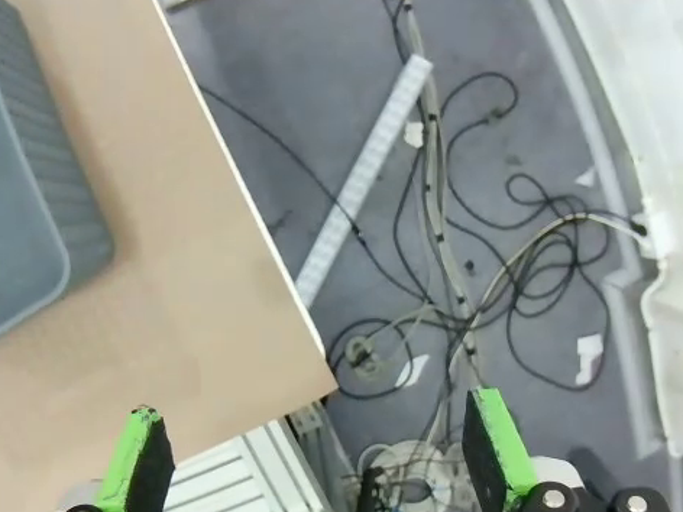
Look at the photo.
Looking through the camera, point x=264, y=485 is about 0.60m away.
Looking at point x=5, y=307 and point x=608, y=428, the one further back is point x=608, y=428.
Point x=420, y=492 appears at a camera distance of 1.43m.
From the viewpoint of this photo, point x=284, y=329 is 0.44m away.
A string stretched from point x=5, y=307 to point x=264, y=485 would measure 0.37m.
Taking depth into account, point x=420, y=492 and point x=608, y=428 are 0.68m apart.
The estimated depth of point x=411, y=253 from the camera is 1.38m.
